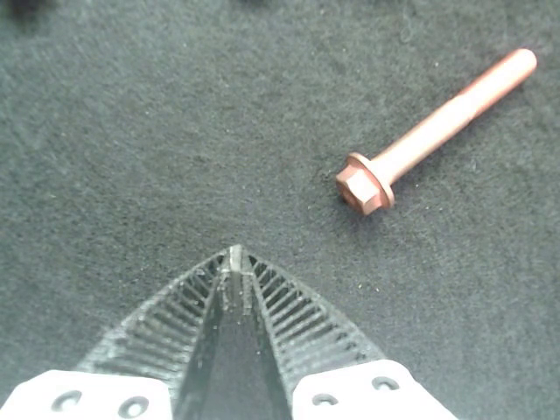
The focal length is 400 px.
For this image, determine the depth of the spot at (194, 332). Round it. Spell it out.
Answer:
Nine centimetres
For this image, determine the depth of the spot at (73, 142). Round it. Spell it out.
Answer:
Twelve centimetres
For this image, determine the depth of the spot at (297, 318). Round it. Spell it out.
Answer:
Ten centimetres
For this image, determine the depth of the spot at (267, 227). Round it. Spell it out.
Answer:
Twelve centimetres
